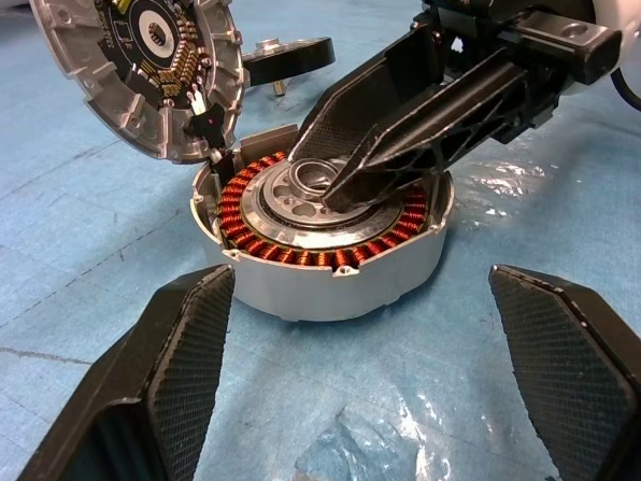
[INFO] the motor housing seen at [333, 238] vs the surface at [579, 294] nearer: The surface at [579, 294].
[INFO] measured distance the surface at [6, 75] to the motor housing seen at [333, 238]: 36 centimeters.
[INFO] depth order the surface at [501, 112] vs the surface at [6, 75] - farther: The surface at [6, 75].
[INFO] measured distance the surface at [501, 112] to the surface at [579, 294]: 8 centimeters.
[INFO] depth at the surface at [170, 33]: 16 centimeters.
